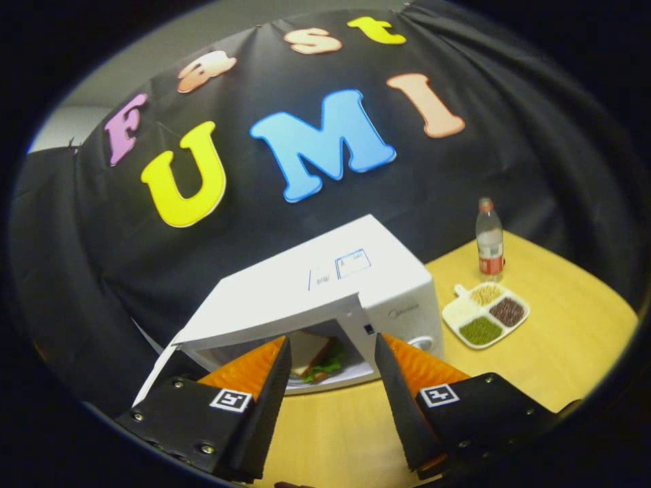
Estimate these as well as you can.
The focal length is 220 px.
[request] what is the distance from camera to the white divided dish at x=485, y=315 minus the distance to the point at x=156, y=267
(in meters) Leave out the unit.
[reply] -0.252
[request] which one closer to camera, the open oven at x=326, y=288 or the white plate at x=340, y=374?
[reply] open oven
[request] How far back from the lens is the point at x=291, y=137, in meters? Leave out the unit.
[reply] 0.513
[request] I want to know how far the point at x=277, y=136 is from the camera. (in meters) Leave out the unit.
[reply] 0.509
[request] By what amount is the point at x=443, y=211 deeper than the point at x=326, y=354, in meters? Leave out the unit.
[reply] 0.214
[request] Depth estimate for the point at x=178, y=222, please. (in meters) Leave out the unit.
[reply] 0.543
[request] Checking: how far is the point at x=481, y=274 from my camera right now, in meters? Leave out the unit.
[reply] 0.411
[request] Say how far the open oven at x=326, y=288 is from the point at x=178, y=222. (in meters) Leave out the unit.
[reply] 0.545
